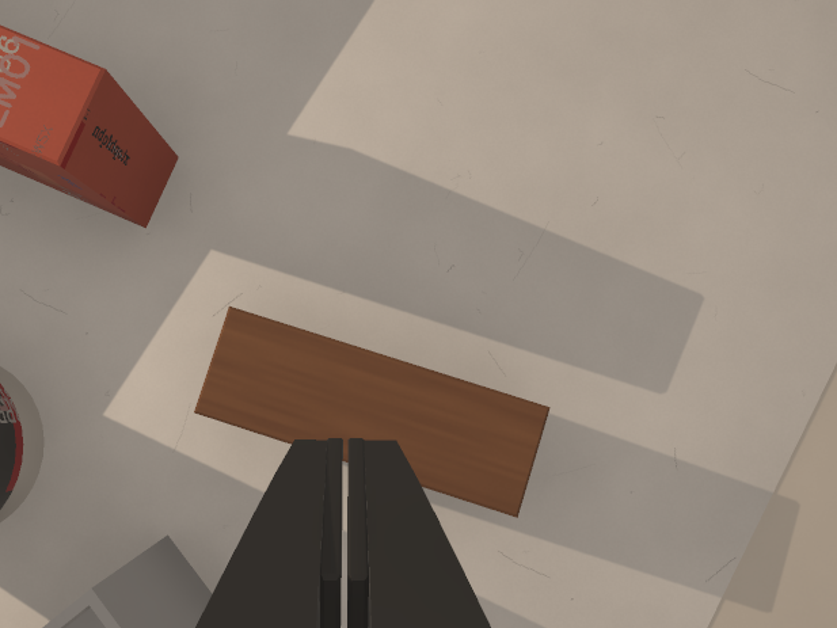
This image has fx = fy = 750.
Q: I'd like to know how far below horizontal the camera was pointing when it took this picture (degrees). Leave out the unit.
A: 83
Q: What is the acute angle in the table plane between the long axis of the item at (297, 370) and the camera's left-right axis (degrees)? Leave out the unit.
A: 17
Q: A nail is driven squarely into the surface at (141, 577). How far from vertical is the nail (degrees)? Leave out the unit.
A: 90
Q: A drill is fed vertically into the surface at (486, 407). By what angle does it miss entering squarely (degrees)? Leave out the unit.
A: 0
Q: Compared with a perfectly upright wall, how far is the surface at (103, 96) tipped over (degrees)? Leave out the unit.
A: 0
